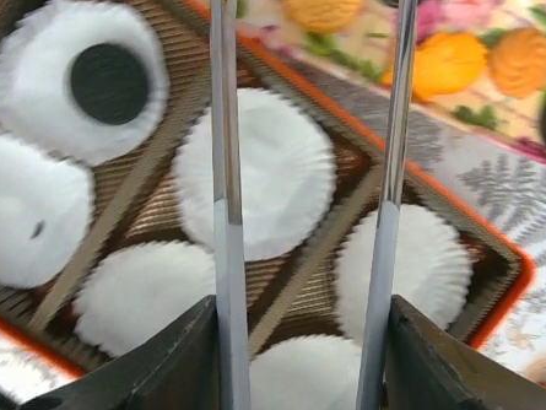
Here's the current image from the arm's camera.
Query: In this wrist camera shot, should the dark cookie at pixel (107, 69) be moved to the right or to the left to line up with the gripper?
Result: right
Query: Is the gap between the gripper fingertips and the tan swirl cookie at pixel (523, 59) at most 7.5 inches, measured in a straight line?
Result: Nope
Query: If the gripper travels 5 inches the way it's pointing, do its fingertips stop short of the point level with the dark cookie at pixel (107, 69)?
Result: Yep
